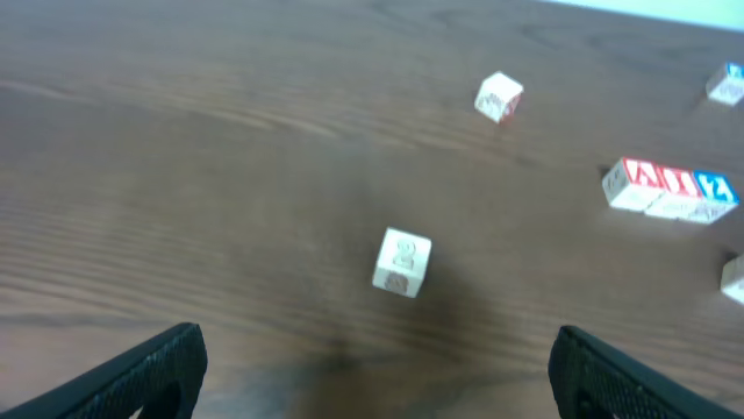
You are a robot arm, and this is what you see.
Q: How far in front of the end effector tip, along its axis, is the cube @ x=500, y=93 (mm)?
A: 293 mm
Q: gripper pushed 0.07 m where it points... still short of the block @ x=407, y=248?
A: Yes
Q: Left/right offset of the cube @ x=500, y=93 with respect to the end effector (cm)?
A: 11.7 cm to the right
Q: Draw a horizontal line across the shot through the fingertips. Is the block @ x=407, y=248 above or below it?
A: Above
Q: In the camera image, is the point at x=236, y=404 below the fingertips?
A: Yes
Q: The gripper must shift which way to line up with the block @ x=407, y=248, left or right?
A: Right
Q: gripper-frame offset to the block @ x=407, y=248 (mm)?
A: 21 mm to the right, 56 mm down, 134 mm forward
